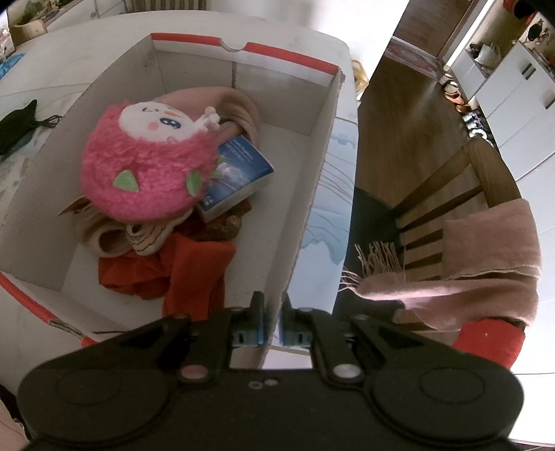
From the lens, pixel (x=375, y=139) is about 129.7 centimetres away.
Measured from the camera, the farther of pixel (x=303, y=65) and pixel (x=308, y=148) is pixel (x=308, y=148).
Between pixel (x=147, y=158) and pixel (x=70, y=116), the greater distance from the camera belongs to pixel (x=70, y=116).
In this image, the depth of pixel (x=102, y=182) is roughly 11.6 centimetres.
